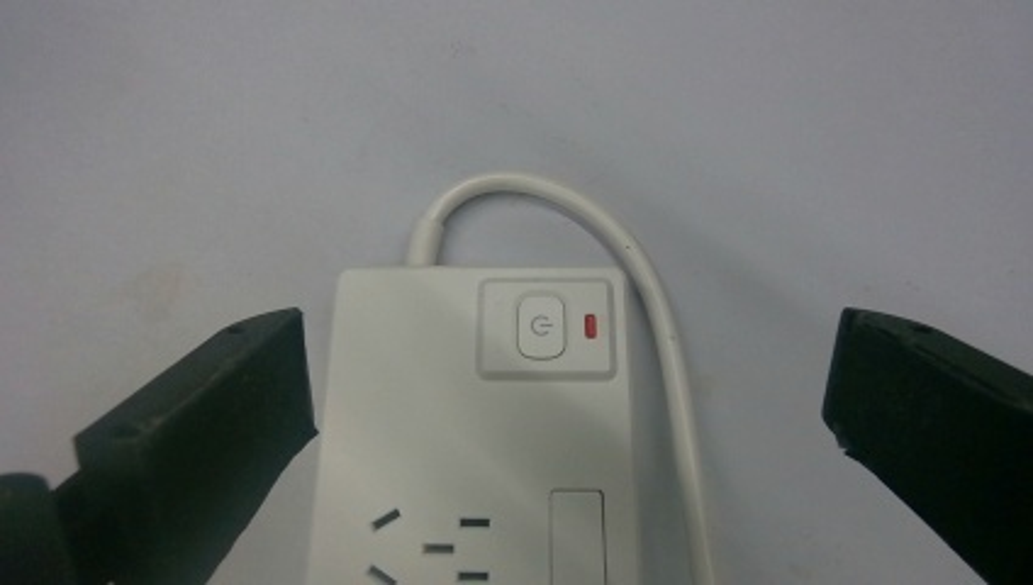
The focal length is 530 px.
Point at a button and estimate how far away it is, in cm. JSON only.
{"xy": [539, 310], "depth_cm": 14.9}
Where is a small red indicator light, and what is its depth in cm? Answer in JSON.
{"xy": [590, 318], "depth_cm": 14.8}
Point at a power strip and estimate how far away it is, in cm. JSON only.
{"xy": [476, 493], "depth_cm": 13.8}
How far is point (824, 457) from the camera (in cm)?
15.9
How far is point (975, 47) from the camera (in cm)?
19.6
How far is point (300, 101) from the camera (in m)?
0.204
